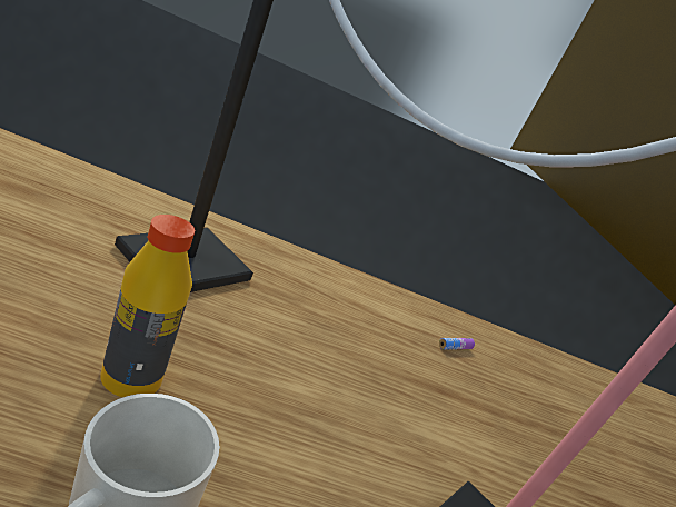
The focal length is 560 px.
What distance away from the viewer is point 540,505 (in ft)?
1.720

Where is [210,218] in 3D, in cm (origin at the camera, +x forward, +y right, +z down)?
(75.3, -16.7, -4.5)

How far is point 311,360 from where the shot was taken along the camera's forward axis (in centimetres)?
58.2

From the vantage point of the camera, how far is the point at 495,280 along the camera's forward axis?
2743 mm

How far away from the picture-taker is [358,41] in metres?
0.448

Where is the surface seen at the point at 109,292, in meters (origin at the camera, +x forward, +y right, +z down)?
(0.557, -0.221, 0.039)

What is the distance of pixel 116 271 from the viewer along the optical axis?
0.588 m

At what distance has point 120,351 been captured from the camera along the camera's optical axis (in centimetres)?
43.6

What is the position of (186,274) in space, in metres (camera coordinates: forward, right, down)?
(0.422, -0.112, 0.016)

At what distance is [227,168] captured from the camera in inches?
103.97

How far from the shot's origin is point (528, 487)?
1.273 ft

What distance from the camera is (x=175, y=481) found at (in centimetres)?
40.0
